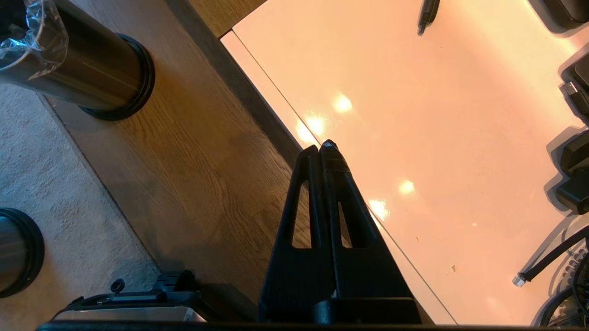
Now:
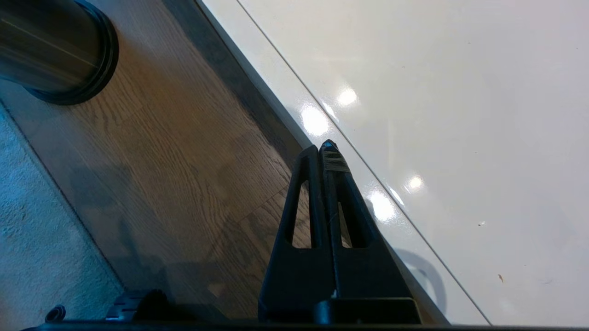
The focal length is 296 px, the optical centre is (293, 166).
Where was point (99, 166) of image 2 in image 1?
[139, 171]
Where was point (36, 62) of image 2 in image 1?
[97, 90]
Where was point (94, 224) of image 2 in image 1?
[135, 218]
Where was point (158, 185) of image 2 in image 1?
[187, 186]
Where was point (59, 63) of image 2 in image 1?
[112, 89]
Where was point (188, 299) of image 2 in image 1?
[212, 279]
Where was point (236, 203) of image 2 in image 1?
[251, 201]
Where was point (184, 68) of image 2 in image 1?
[209, 91]
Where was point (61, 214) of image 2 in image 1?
[108, 209]
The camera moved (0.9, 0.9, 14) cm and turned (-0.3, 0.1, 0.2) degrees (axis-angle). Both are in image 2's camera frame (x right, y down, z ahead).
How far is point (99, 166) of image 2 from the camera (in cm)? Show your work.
Match in image 1: (139, 171)
Lens distortion: small
Corrected for the turn = (139, 171) rotated by (0.3, -0.1, -0.2) degrees = (138, 170)
Disparity in x = 138 − 99 = 39 px
Pixels from centre = 138 − 293 = -155 px
Depth = (focal length × move right − pixels from centre × move ahead) ÷ disparity = (296 × 0.9 − (-155) × 14) ÷ 39 = (266.4 − (-2170)) ÷ 39 = 2436.4 ÷ 39 = 62.5 cm
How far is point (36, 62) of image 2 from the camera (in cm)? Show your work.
Match in image 1: (97, 90)
Lens distortion: small
Corrected for the turn = (97, 90) rotated by (0.3, -0.1, -0.2) degrees = (96, 89)
Disparity in x = 96 − 36 = 60 px
Pixels from centre = 96 − 293 = -197 px
Depth = (focal length × move right − pixels from centre × move ahead) ÷ disparity = (296 × 0.9 − (-197) × 14) ÷ 60 = (266.4 − (-2758)) ÷ 60 = 3024.4 ÷ 60 = 50.4 cm
